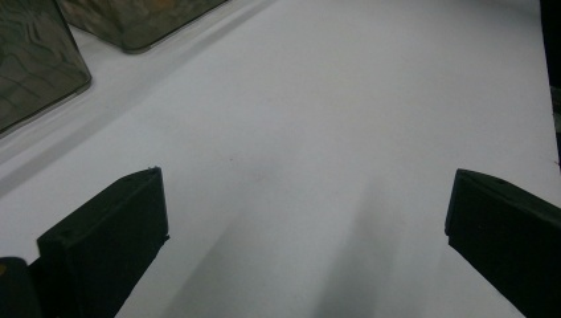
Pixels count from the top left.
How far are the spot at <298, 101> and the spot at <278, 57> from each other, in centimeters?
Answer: Approximately 4.7 cm.
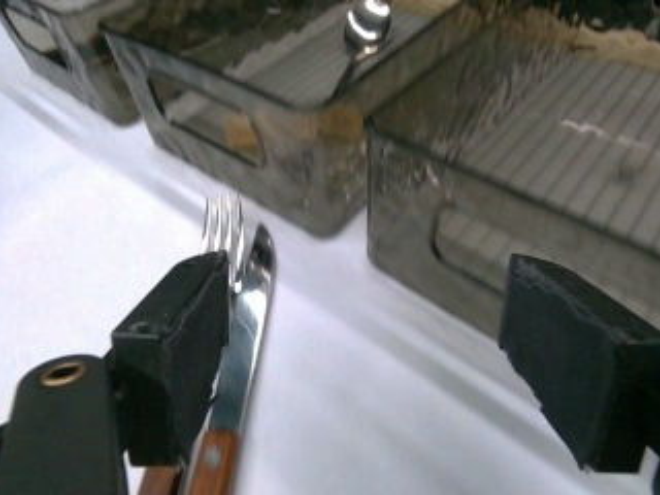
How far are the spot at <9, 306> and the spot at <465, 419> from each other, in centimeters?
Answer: Approximately 21.5 cm.
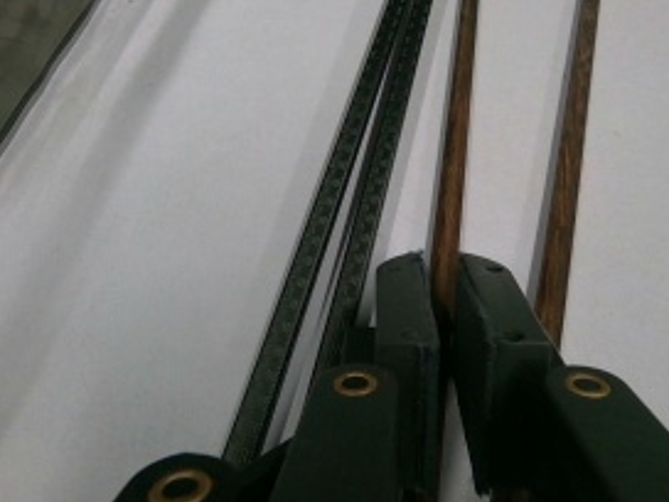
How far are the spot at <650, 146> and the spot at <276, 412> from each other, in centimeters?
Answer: Approximately 11.3 cm.
